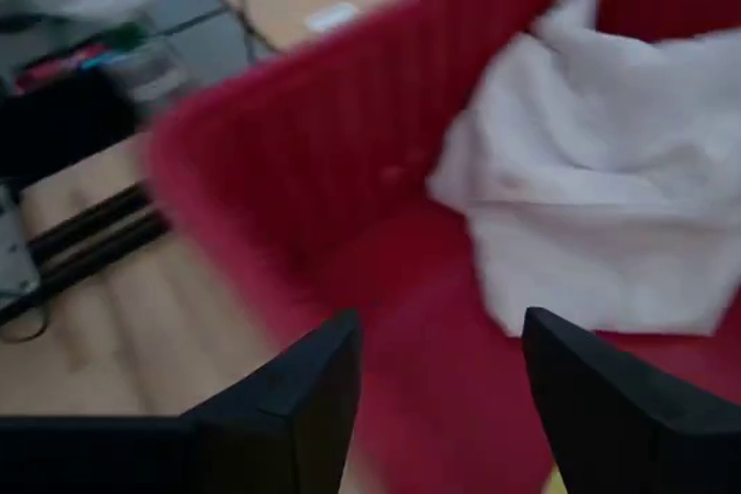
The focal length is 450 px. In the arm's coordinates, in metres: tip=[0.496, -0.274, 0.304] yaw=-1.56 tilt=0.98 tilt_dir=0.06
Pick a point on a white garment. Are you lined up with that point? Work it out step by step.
White garment: at (607, 165)
Going straight down, the gripper lands at: (440, 491)
Offset right in the picture ≈ 0.144 m
Offset up in the picture ≈ 0.216 m
Picture right, in the arm's axes = (cos(yaw), sin(yaw)) = (cos(-1.56), sin(-1.56)) = (0.011, -1.000)
Picture up, in the arm's axes = (-sin(yaw), cos(yaw)) = (1.000, 0.011)
Move = offset right × picture right + offset up × picture up = 0.144 × (0.011, -1.000) + 0.216 × (1.000, 0.011) = (0.218, -0.142) m
Target = tip + move = (0.496, -0.274) + (0.218, -0.142) = (0.714, -0.416) m
Length of the move = √(0.218² + (-0.142)²) = 0.260 m
Lined up (within 0.02 m)? 0.260 ≥ 0.02, so no
